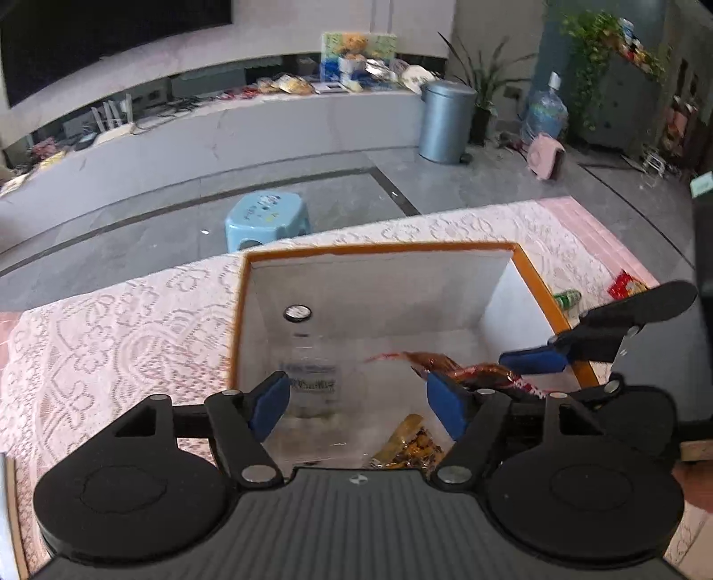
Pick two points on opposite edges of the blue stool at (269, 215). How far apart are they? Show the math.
Physical size ≈ 24.4 cm
Edges: (224, 226), (307, 206)
Size in the image = √((307 - 224)² + (226 - 206)²) = 85 px
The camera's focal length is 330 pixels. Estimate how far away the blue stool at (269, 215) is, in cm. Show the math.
Distance = focal length · physical size / size in the image = 330 · 24.4 / 85 = 94.7 cm
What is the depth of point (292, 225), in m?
0.888
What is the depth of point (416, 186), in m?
1.336
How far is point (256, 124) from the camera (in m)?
1.275
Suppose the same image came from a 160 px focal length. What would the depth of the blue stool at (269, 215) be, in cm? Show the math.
Distance = focal length · physical size / size in the image = 160 · 24.4 / 85 = 45.9 cm
